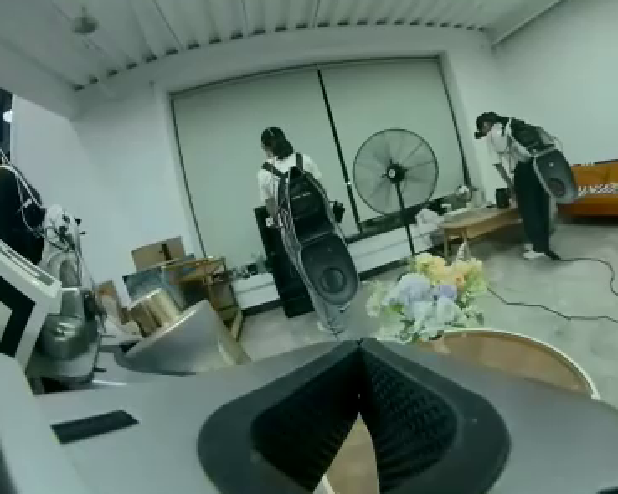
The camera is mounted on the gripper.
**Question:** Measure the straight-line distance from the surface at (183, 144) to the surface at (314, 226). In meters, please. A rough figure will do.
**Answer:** ~1.94 meters

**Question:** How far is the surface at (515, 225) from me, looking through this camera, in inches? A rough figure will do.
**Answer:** Roughly 85 inches from the viewpoint.

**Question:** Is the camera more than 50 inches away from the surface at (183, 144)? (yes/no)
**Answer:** yes

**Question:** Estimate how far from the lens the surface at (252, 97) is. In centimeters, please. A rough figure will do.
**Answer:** Close to 254 centimeters.

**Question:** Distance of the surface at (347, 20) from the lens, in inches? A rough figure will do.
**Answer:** It's about 84 inches away.

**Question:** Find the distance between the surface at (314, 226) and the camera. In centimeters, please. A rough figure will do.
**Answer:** Close to 162 centimeters.

